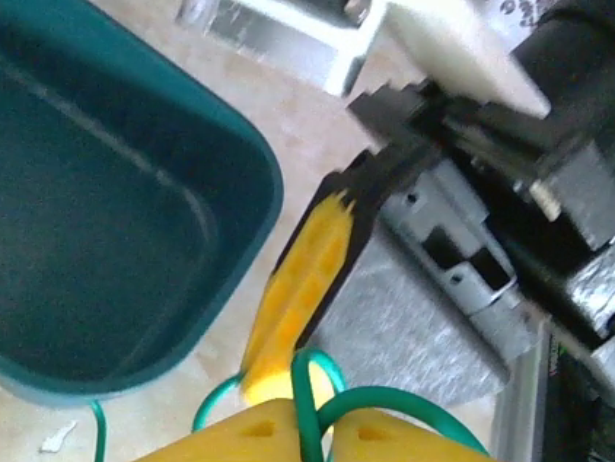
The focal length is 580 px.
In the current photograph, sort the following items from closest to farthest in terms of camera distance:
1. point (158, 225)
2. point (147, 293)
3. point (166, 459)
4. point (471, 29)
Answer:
point (166, 459)
point (471, 29)
point (147, 293)
point (158, 225)

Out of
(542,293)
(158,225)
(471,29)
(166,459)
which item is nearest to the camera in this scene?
(166,459)

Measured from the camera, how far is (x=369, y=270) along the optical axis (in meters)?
0.129

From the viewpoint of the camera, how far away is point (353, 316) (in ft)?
0.435

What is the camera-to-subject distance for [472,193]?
0.435ft

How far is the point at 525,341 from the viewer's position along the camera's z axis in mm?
149

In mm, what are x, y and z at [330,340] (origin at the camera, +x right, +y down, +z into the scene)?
(5, 25, 134)

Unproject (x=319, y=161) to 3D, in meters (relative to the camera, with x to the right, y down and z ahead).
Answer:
(0.009, -0.048, 0.393)

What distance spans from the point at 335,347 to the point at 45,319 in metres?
0.177

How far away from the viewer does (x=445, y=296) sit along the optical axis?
139 millimetres

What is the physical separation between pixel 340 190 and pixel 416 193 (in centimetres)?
3.1

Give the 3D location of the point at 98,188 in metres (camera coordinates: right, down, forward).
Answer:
(-0.111, -0.022, 0.304)

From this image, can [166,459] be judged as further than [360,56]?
No

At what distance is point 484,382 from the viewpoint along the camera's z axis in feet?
0.473

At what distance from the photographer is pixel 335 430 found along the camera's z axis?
8.1 centimetres

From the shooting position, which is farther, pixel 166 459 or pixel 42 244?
pixel 42 244

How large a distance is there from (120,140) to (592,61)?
259 mm

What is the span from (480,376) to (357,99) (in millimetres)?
95

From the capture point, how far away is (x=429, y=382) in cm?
14.2

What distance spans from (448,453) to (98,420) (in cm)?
21.6

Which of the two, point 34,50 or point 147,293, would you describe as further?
point 34,50

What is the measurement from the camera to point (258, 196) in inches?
11.68

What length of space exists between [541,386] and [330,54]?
12.88 inches
